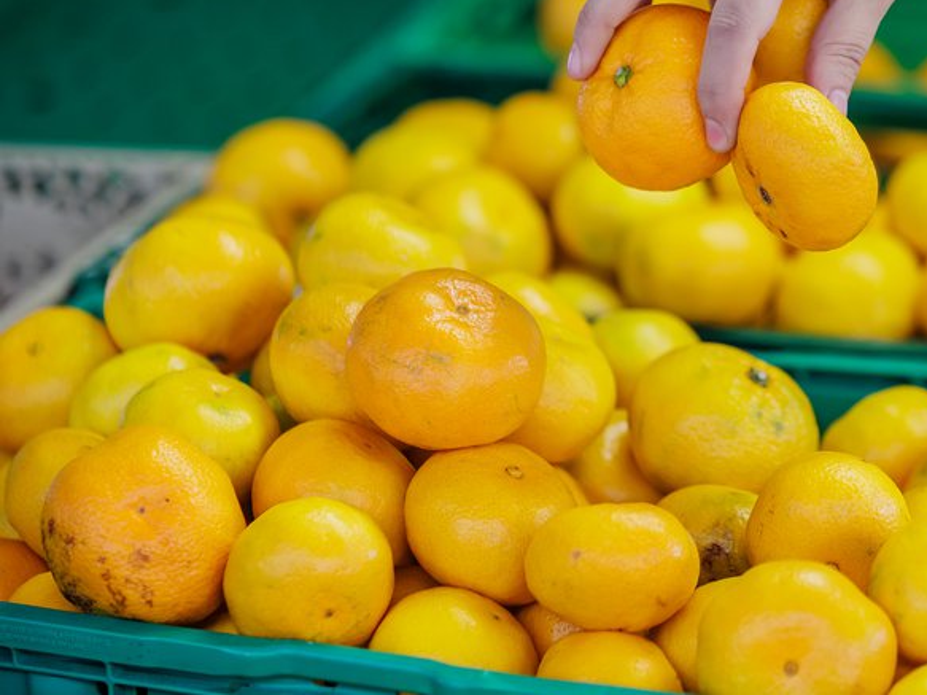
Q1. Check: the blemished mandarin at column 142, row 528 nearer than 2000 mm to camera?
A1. Yes.

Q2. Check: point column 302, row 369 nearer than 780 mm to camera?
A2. No.

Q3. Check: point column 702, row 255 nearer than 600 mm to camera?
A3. No.

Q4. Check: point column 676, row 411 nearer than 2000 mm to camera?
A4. Yes.

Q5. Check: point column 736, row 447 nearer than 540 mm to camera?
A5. No.

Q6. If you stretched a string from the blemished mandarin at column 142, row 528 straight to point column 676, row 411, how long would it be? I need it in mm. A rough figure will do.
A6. 222 mm.

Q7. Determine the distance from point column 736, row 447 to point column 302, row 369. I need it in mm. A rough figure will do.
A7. 170 mm.

